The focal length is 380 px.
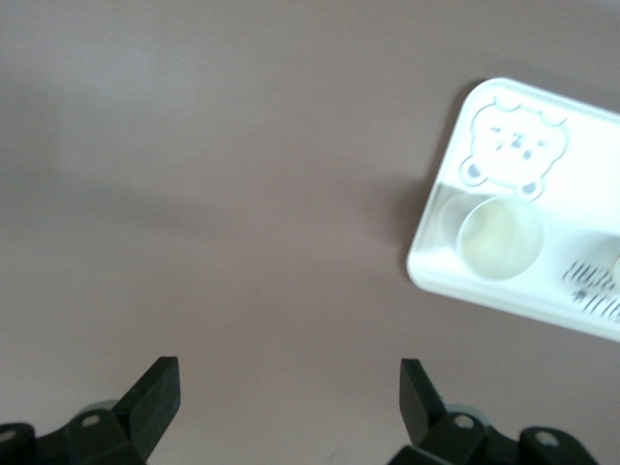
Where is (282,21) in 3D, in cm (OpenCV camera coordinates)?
(-2.9, -20.0, 34.7)

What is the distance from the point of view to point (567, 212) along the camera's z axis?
0.393 meters

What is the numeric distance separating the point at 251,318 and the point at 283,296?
0.044m

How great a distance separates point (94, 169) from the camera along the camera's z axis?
14.82 inches

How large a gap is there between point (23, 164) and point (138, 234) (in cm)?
13.0

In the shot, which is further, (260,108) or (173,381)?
(260,108)

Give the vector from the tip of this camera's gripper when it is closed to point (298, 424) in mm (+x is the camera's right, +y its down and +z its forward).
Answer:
(-7, 166, 289)

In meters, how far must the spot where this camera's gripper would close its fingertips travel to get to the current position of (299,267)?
0.243

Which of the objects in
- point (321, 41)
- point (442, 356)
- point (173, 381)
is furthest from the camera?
point (442, 356)

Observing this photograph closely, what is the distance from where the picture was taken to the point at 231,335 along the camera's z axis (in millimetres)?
424

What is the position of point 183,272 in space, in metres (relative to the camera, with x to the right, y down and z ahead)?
(-0.140, 0.039, 0.405)

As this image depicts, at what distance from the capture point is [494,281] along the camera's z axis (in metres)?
0.408

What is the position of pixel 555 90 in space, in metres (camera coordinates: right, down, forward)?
(0.238, -0.144, 0.366)

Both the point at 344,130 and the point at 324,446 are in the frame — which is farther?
the point at 324,446

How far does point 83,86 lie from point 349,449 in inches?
19.62

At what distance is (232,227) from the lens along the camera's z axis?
39.3cm

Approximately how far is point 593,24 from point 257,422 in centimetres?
54.9

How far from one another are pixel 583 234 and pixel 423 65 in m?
0.249

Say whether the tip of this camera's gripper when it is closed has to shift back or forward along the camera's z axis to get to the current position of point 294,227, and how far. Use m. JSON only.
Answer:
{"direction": "forward", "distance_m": 0.230}

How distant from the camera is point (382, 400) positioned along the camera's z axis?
1.470 feet

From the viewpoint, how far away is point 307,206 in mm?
390

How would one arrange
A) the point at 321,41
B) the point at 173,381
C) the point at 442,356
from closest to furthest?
the point at 173,381 < the point at 321,41 < the point at 442,356

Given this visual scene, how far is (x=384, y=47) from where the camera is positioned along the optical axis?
0.354 m

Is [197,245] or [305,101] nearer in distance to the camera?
[305,101]

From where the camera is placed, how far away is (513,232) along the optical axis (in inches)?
15.57

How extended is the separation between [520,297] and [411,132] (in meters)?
0.221

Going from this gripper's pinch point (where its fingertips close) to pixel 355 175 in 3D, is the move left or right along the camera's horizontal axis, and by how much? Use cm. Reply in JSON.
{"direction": "right", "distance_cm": 5.3}
